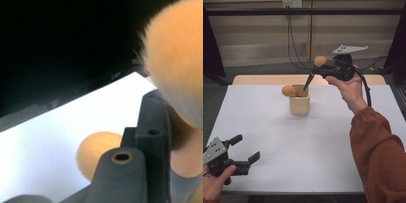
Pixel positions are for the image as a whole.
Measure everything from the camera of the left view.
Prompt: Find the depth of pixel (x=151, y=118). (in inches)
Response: 3.3

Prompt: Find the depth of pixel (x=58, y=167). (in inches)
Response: 17.1

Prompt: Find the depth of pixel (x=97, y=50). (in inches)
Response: 39.9

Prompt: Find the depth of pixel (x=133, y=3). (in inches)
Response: 39.5

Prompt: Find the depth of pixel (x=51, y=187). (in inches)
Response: 16.0

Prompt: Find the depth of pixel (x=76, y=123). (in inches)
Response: 19.8

